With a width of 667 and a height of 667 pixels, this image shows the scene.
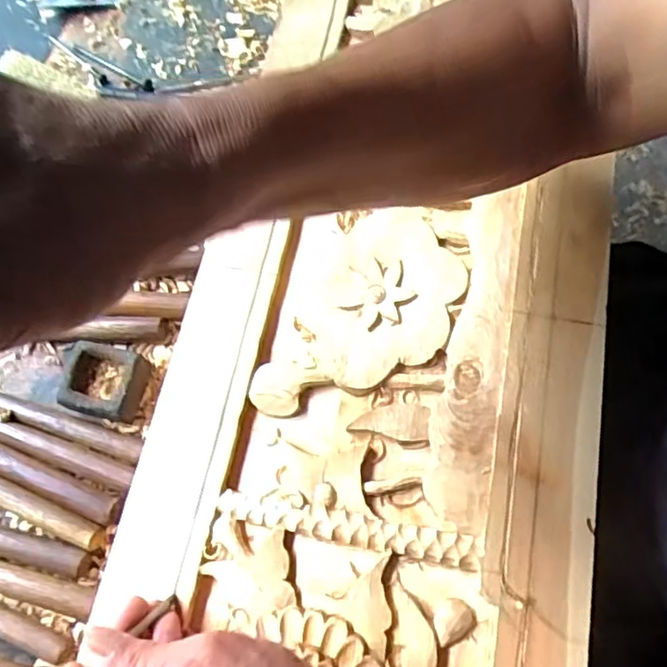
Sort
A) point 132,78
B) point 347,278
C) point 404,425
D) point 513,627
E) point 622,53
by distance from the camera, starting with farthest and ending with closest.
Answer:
point 132,78 > point 347,278 > point 404,425 > point 513,627 > point 622,53

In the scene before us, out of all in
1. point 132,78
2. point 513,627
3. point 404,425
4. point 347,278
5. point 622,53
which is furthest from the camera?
point 132,78

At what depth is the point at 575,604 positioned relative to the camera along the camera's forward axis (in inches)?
12.10

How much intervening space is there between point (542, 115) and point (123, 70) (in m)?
0.392

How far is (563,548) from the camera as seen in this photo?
318mm

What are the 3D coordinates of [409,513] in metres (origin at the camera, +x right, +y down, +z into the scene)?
(0.043, 0.100, 0.338)

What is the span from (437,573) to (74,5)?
0.551 m

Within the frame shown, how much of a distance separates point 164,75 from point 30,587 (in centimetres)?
39.9

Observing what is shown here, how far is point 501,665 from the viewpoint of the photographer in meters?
0.304

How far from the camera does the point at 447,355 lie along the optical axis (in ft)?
1.188

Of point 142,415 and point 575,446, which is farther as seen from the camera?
point 142,415

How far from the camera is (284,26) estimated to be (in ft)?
1.467

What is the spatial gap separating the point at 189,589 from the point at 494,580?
162mm

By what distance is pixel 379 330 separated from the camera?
372 mm

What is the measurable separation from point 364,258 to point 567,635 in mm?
237

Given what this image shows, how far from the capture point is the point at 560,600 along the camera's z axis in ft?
1.014

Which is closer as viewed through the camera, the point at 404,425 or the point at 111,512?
the point at 404,425

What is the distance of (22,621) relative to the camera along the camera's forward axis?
0.375 meters

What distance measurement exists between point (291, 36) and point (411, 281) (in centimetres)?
21.0

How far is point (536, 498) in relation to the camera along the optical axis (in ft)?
1.077

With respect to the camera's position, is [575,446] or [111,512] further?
[111,512]

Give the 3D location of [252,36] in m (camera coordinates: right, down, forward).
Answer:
(-0.069, -0.253, 0.520)

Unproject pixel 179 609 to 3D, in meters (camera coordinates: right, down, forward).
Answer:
(-0.080, 0.144, 0.322)
